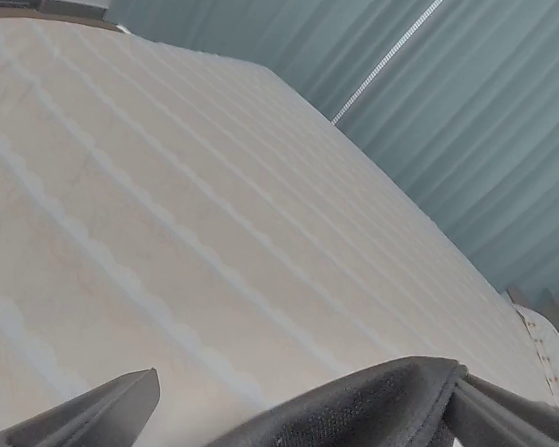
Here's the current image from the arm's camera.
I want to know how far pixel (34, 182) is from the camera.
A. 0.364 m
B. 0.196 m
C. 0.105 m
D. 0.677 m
B.
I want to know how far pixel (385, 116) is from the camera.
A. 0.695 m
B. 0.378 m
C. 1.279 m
C.
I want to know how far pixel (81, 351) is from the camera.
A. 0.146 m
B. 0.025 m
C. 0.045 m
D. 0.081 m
A.
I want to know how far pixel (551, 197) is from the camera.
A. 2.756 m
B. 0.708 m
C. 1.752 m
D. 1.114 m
D.
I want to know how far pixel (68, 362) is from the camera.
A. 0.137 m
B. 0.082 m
A.
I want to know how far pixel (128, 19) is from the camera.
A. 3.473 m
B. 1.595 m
B.
